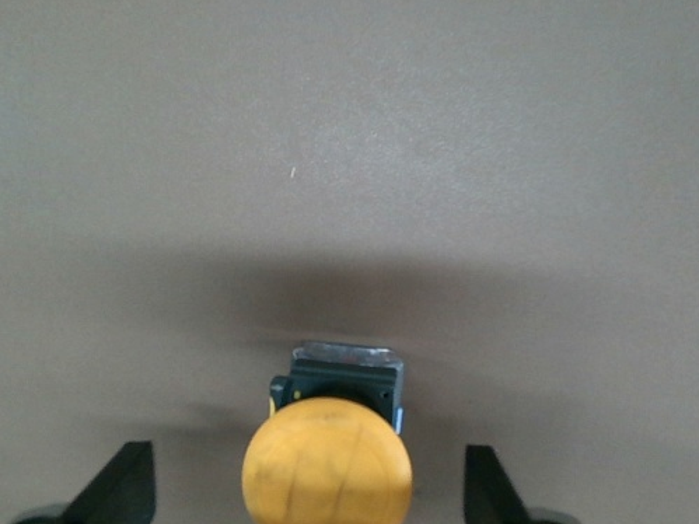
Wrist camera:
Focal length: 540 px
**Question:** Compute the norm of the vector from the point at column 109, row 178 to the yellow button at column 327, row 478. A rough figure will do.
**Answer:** roughly 136 millimeters

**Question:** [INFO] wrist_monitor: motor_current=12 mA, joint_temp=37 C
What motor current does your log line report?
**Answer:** The log reports a motor current of 12 mA.

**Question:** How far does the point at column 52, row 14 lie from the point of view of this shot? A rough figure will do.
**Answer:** I'd estimate 192 millimeters.

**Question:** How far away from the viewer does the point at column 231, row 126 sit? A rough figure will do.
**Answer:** 193 millimeters from the camera.

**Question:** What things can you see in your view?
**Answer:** Round yellow object, dark block with clear top, gripper fingers, grey surface

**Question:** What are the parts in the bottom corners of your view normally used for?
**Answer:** Gripping objects

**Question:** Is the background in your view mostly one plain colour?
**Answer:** Yes, it is

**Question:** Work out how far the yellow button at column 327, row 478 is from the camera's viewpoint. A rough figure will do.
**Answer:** Approximately 121 millimeters.

